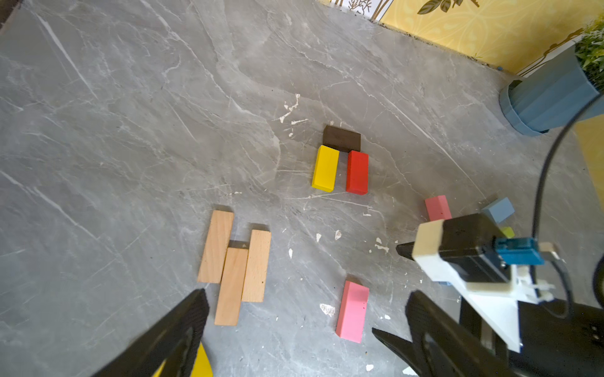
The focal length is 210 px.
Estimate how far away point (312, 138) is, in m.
0.333
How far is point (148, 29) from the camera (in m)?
0.307
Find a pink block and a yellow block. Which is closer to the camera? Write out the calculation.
Pink block: at (353, 311), depth ≈ 26.3 cm
Yellow block: at (325, 168), depth ≈ 30.8 cm
Depths: 26.3 < 30.8
Closer to the camera: pink block
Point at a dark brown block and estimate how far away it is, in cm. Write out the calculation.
Pixel: (341, 139)
Edge pixels: (322, 135), (361, 144)
Apparent size = √((361 − 322)² + (144 − 135)²) = 40 px
Real size ≈ 6.4 cm
Distance from the camera = focal length × real size ÷ apparent size = 210 × 6.4 ÷ 40 = 33.6 cm
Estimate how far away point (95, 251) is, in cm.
22.4
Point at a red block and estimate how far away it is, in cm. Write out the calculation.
Pixel: (356, 172)
Edge pixels: (356, 194), (358, 152)
Apparent size = √((358 − 356)² + (194 − 152)²) = 42 px
Real size ≈ 6.3 cm
Distance from the camera = focal length × real size ÷ apparent size = 210 × 6.3 ÷ 42 = 31.5 cm
